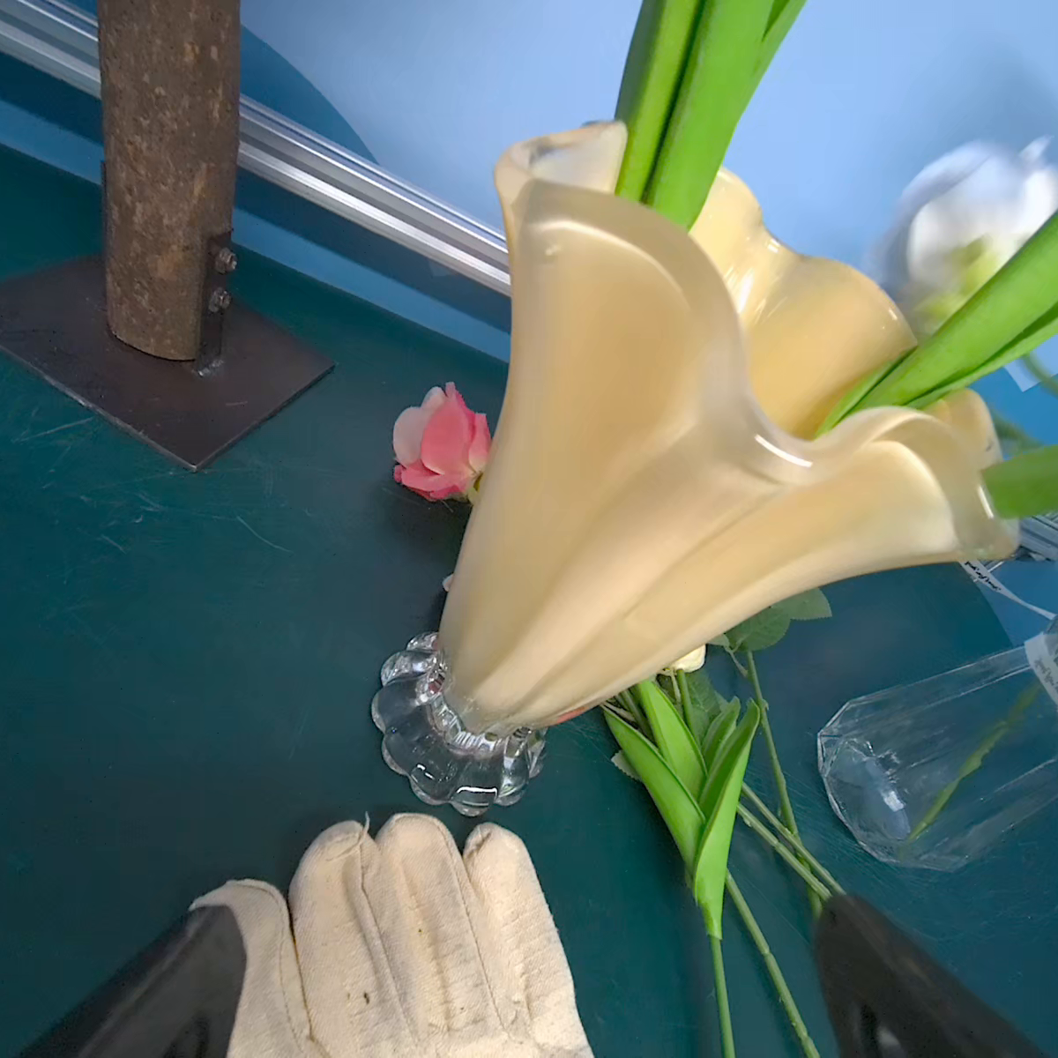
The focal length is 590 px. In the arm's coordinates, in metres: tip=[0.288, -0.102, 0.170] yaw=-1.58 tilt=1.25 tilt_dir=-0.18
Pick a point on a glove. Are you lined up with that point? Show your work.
Glove: pixel (422, 964)
Spot straight below the gripper: (327, 1020)
Error right in the picture ≈ 0.031 m
Error up in the picture ≈ 0.017 m
Picture right, in the arm's axes = (cos(yaw), sin(yaw)) = (cos(-1.58), sin(-1.58)) = (-0.009, -1.000)
Picture up, in the arm's axes = (-sin(yaw), cos(yaw)) = (1.000, -0.009)
Move = error right × picture right + error up × picture up = 0.031 × (-0.009, -1.000) + 0.017 × (1.000, -0.009) = (0.017, -0.031) m
Goal = tip + move = (0.288, -0.102) + (0.017, -0.031) = (0.305, -0.133) m
Distance to move = √(0.017² + (-0.031)²) = 0.035 m
Lined up (within 0.02 m)? 0.035 ≥ 0.02, so no
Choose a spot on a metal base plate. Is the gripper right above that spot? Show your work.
Metal base plate: pixel (187, 406)
Spot straight below the gripper: (327, 1020)
Error right in the picture ≈ -0.130 m
Error up in the picture ≈ 0.245 m
Picture right, in the arm's axes = (cos(yaw), sin(yaw)) = (cos(-1.58), sin(-1.58)) = (-0.009, -1.000)
Picture up, in the arm's axes = (-sin(yaw), cos(yaw)) = (1.000, -0.009)
Move = error right × picture right + error up × picture up = -0.130 × (-0.009, -1.000) + 0.245 × (1.000, -0.009) = (0.246, 0.128) m
Goal = tip + move = (0.288, -0.102) + (0.246, 0.128) = (0.534, 0.026) m
Distance to move = √(0.246² + 0.128²) = 0.277 m
Lined up (within 0.02 m)? 0.277 ≥ 0.02, so no
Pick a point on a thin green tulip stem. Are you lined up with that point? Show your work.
Thin green tulip stem: pixel (786, 1001)
Spot straight below the gripper: (327, 1020)
Error right in the picture ≈ 0.214 m
Error up in the picture ≈ 0.019 m
Picture right, in the arm's axes = (cos(yaw), sin(yaw)) = (cos(-1.58), sin(-1.58)) = (-0.009, -1.000)
Picture up, in the arm's axes = (-sin(yaw), cos(yaw)) = (1.000, -0.009)
Move = error right × picture right + error up × picture up = 0.214 × (-0.009, -1.000) + 0.019 × (1.000, -0.009) = (0.017, -0.214) m
Goal = tip + move = (0.288, -0.102) + (0.017, -0.214) = (0.305, -0.316) m
Distance to move = √(0.017² + (-0.214)²) = 0.215 m
Lined up (within 0.02 m)? 0.215 ≥ 0.02, so no
